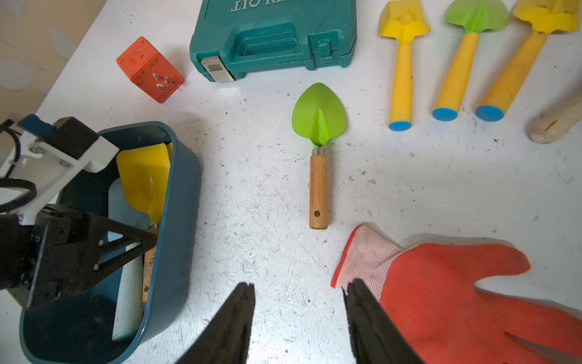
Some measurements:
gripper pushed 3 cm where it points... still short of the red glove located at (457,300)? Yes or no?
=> Yes.
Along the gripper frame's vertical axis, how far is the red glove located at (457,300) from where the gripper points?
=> Down: 8.5 cm.
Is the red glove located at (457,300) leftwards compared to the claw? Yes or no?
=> No.
